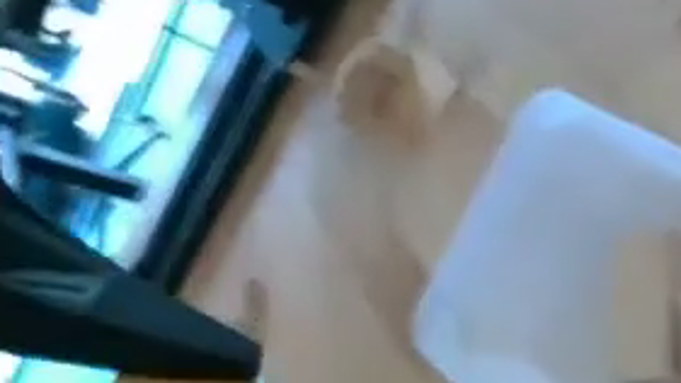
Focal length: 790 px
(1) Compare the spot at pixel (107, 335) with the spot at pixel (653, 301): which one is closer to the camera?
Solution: the spot at pixel (107, 335)
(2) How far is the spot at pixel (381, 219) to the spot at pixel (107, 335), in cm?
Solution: about 37.8 centimeters
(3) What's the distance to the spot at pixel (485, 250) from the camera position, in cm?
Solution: about 36.3 centimeters
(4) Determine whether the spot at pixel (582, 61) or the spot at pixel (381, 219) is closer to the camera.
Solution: the spot at pixel (582, 61)
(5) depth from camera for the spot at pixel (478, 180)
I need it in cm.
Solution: about 46.2 centimeters
